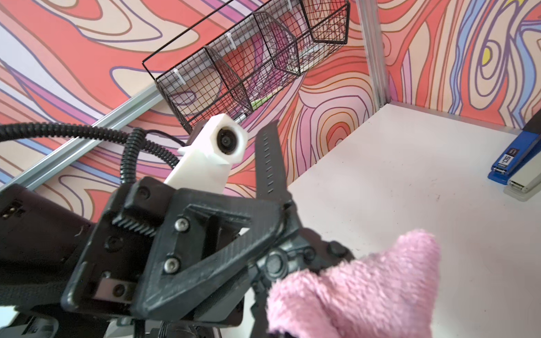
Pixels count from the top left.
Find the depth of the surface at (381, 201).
50 centimetres
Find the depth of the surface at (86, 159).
50 centimetres
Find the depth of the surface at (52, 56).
42 centimetres
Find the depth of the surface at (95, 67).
45 centimetres
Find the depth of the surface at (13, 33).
40 centimetres
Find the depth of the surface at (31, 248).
15 centimetres
